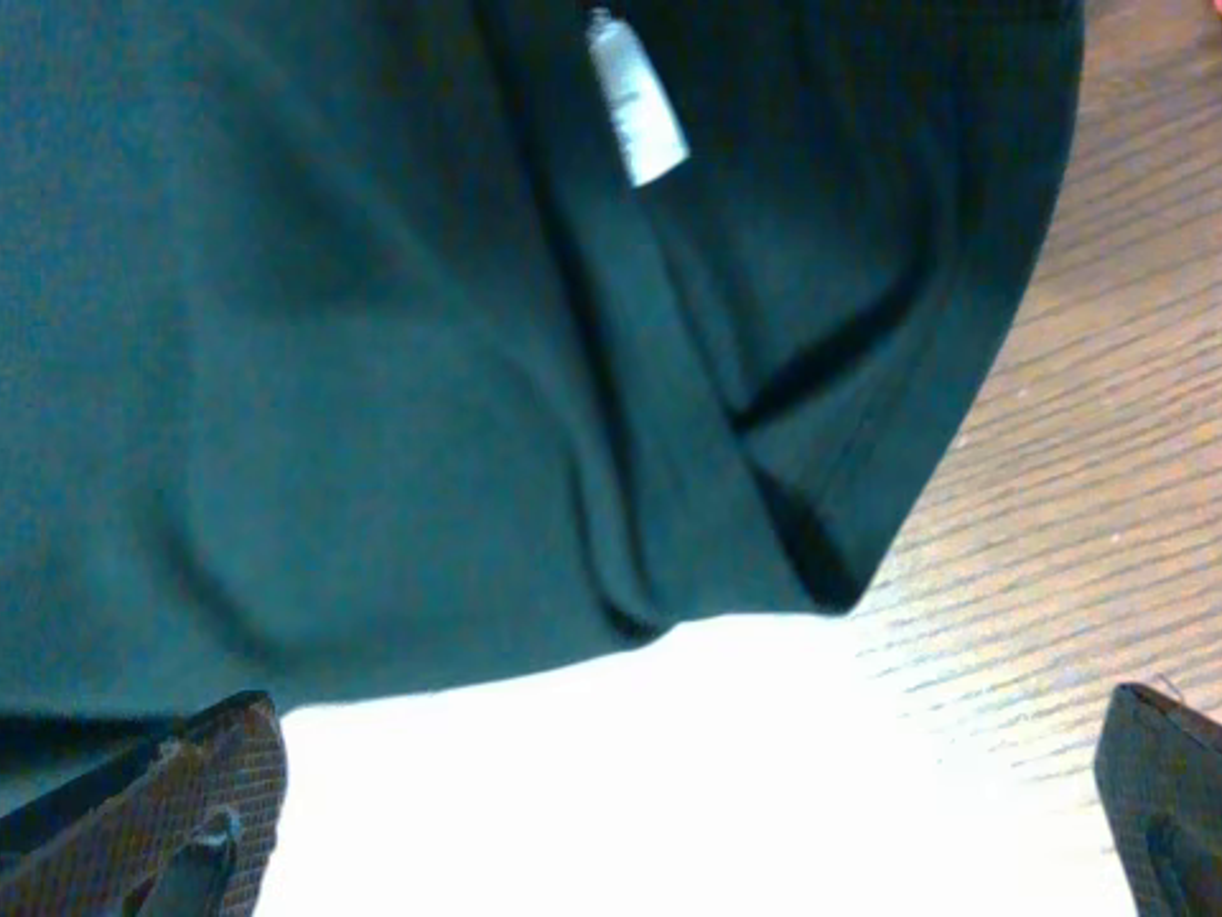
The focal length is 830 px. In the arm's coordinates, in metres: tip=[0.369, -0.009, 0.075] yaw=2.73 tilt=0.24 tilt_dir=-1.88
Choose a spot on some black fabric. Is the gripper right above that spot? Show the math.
Black fabric: at (383, 411)
Where the gripper would land: (696, 544)
Gap right in the image ≈ -0.065 m
Gap up in the image ≈ 0.027 m
Image right, in the arm's axes = (cos(yaw), sin(yaw)) = (cos(2.73), sin(2.73)) = (-0.916, 0.400)
Image up, in the arm's axes = (-sin(yaw), cos(yaw)) = (-0.400, -0.916)
Move = gap right × image right + gap up × image up = -0.065 × (-0.916, 0.400) + 0.027 × (-0.400, -0.916) = (0.049, -0.051) m
Goal = tip + move = (0.369, -0.009) + (0.049, -0.051) = (0.418, -0.060) m
Length of the move = √(0.049² + (-0.051)²) = 0.071 m
Lined up (within 0.02 m)? 0.071 ≥ 0.02, so no
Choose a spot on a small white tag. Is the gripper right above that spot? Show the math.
Small white tag: at (632, 90)
Where the gripper would land: (696, 544)
Gap right in the image ≈ -0.012 m
Gap up in the image ≈ 0.091 m
Image right, in the arm's axes = (cos(yaw), sin(yaw)) = (cos(2.73), sin(2.73)) = (-0.916, 0.400)
Image up, in the arm's axes = (-sin(yaw), cos(yaw)) = (-0.400, -0.916)
Move = gap right × image right + gap up × image up = -0.012 × (-0.916, 0.400) + 0.091 × (-0.400, -0.916) = (-0.025, -0.088) m
Goal = tip + move = (0.369, -0.009) + (-0.025, -0.088) = (0.344, -0.097) m
Length of the move = √((-0.025)² + (-0.088)²) = 0.091 m
Lined up (within 0.02 m)? 0.091 ≥ 0.02, so no
